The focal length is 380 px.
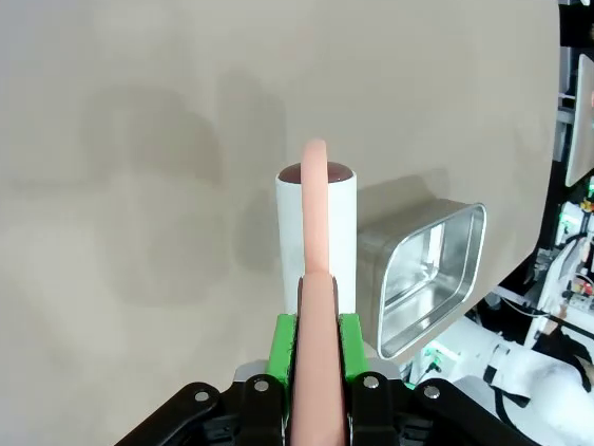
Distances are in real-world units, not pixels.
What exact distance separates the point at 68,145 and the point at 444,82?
14.18 inches

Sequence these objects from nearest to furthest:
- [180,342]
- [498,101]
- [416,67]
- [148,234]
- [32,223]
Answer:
1. [32,223]
2. [148,234]
3. [180,342]
4. [416,67]
5. [498,101]

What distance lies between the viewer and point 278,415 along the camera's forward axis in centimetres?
9.1

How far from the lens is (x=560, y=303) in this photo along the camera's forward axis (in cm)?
192.7

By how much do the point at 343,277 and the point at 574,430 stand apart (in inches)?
28.19

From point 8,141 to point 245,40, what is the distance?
0.155 m

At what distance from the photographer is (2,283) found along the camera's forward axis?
0.170 m

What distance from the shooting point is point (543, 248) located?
154.9 centimetres

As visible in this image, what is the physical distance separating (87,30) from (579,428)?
903 millimetres

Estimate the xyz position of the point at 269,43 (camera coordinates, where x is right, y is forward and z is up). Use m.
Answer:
(-0.019, 0.239, 0.120)

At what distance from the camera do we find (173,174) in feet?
0.737

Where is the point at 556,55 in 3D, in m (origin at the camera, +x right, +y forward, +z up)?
(0.532, 0.611, 0.354)

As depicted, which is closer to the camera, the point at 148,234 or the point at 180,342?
the point at 148,234

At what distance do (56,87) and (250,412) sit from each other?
0.603 feet

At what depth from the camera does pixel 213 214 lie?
0.820 ft

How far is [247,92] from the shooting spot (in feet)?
0.789

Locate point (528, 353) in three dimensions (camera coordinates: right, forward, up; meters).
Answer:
(0.509, 0.704, -0.286)

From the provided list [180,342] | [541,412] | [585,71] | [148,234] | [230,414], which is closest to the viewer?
[230,414]

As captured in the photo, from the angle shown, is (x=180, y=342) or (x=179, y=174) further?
(x=180, y=342)

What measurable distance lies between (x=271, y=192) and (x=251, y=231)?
0.031 m

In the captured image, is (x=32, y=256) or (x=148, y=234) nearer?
(x=32, y=256)

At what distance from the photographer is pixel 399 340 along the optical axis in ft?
1.178

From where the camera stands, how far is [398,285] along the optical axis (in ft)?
1.360
